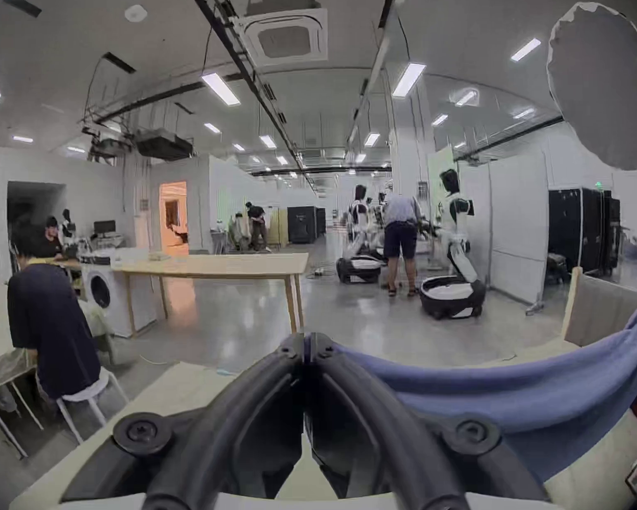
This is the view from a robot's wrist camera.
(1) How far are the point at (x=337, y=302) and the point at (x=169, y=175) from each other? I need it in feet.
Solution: 21.3
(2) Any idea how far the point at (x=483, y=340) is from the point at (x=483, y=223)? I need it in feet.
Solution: 6.3
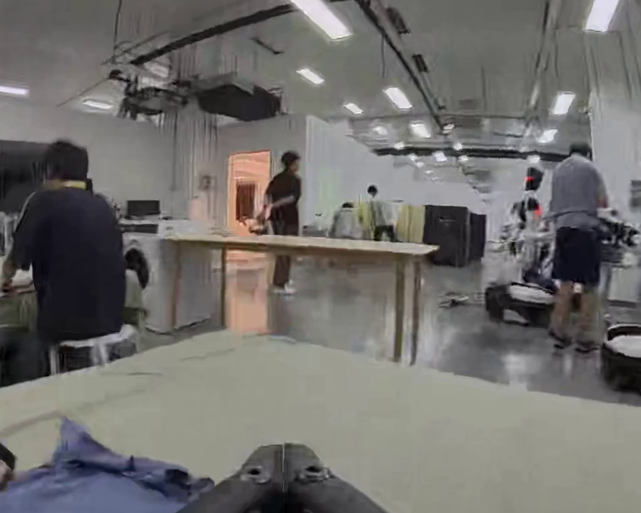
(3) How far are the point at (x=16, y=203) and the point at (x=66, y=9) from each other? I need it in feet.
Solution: 11.3
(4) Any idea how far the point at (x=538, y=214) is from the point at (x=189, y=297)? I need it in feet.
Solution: 10.5
